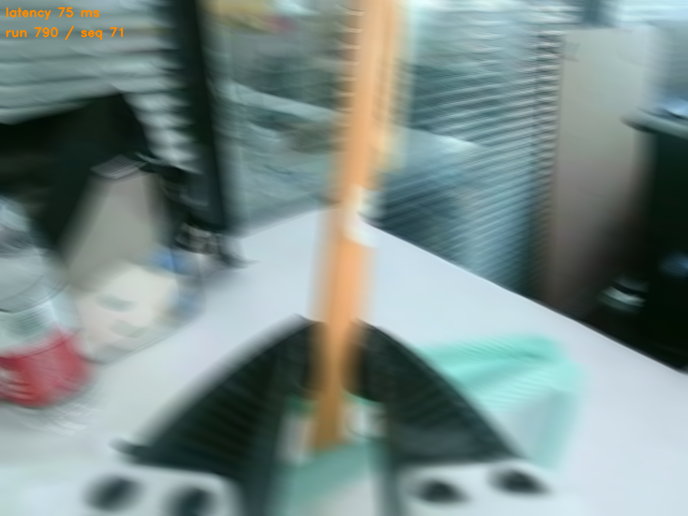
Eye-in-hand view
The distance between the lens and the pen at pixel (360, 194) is 0.136 m.
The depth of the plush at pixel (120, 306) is 0.439 m.
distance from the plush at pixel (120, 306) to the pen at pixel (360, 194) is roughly 0.375 m
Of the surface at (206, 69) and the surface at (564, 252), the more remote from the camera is the surface at (564, 252).
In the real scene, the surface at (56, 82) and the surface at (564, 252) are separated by 1.106 m, point to point.
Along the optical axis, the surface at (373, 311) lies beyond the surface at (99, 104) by 0.099 m.
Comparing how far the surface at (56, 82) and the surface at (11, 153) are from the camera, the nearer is the surface at (11, 153).
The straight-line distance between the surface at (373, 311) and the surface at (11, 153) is 0.368 m.
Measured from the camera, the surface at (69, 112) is 0.439 m away.
